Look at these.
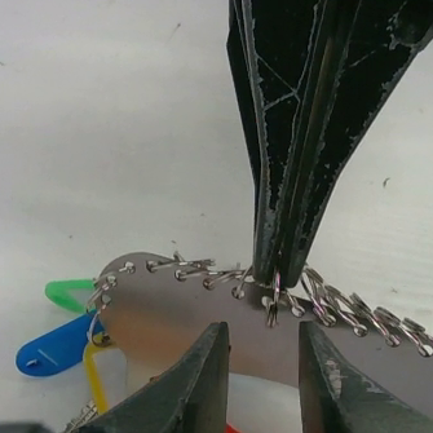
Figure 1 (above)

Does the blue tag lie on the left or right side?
Left

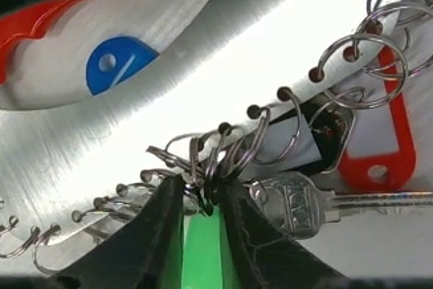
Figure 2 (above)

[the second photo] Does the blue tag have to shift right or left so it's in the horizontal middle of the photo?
Right

